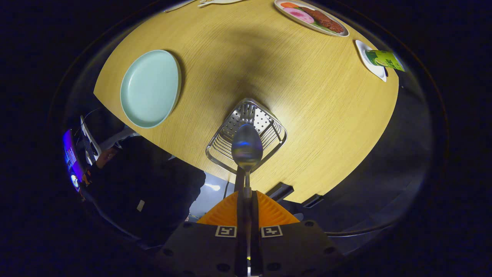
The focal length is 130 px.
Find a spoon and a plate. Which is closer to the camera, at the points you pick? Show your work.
Spoon: pixel (246, 141), depth ~ 15.3 cm
Plate: pixel (146, 110), depth ~ 22.0 cm
Compare the depths: 15.3 < 22.0
Closer to the camera: spoon
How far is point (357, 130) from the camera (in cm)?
23.0
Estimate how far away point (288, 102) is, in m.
0.216
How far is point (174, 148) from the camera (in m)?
0.280
